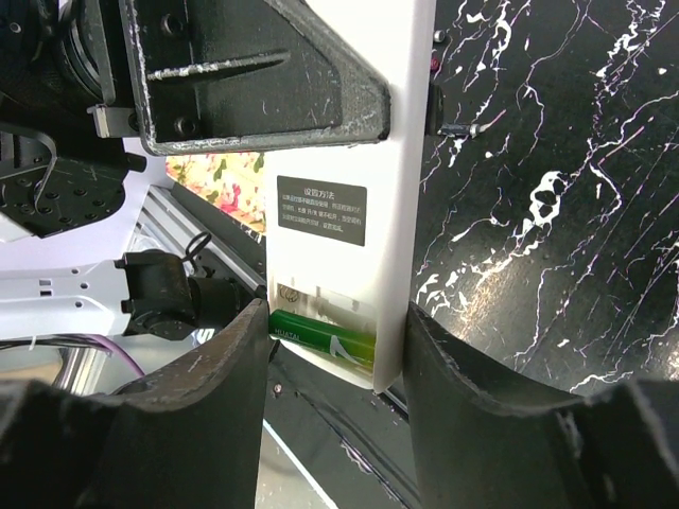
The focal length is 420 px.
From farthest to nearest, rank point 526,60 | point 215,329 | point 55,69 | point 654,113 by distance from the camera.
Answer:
point 215,329, point 526,60, point 654,113, point 55,69

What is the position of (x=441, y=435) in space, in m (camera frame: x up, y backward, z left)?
(-0.037, -0.087, -0.021)

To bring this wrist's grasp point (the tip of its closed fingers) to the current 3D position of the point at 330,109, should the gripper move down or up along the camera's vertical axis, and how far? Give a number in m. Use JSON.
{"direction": "up", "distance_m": 0.057}

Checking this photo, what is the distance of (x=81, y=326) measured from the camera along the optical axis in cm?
38.3

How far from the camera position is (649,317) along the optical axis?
27.5 centimetres

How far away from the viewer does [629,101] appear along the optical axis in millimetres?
295

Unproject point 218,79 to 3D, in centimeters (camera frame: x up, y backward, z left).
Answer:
(5.6, -12.7, 3.9)

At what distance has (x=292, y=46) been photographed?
0.11 m

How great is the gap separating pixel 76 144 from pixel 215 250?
364mm

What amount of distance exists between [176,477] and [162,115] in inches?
4.35

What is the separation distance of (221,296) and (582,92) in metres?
0.41

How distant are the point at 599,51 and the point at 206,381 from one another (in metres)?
0.37

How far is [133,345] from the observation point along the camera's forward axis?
2.208 ft

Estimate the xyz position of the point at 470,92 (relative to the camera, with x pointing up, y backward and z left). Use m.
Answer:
(0.149, -0.371, -0.114)

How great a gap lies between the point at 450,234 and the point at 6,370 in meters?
0.87

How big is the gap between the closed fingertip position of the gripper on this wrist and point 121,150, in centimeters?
17.0

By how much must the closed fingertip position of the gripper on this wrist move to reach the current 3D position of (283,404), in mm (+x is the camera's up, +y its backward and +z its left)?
(-143, -313, 65)

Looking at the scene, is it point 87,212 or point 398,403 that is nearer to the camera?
point 87,212

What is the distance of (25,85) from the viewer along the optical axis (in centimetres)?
18.8

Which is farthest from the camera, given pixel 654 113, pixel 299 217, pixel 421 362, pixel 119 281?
pixel 119 281

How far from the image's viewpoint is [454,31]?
15.24 inches

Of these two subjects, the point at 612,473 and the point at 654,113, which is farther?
the point at 654,113

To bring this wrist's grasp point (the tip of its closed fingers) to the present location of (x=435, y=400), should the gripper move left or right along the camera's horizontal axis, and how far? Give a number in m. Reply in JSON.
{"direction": "right", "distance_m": 0.022}

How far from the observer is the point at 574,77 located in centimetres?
31.9

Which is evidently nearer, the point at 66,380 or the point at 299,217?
the point at 299,217

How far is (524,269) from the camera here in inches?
12.86

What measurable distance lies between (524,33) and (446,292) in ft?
0.75
